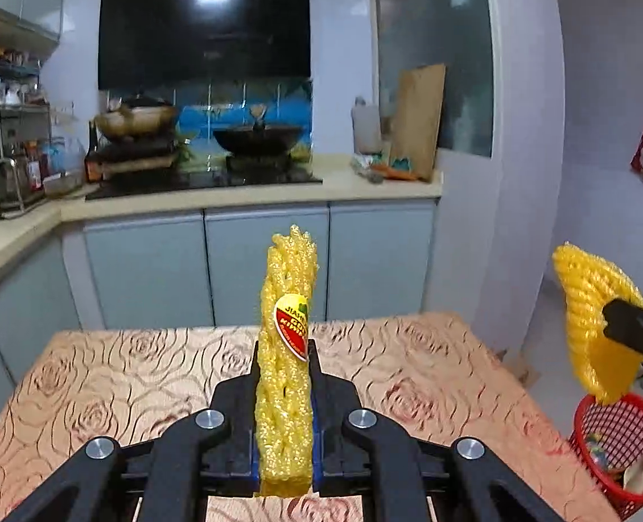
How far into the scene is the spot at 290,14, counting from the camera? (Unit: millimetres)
1146 millimetres

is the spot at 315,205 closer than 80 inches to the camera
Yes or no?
yes

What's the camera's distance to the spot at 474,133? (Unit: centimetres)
91.4 centimetres

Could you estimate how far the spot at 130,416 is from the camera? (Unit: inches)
12.3 inches

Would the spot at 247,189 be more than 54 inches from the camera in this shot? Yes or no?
no

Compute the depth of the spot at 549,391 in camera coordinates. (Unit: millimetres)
1244 millimetres

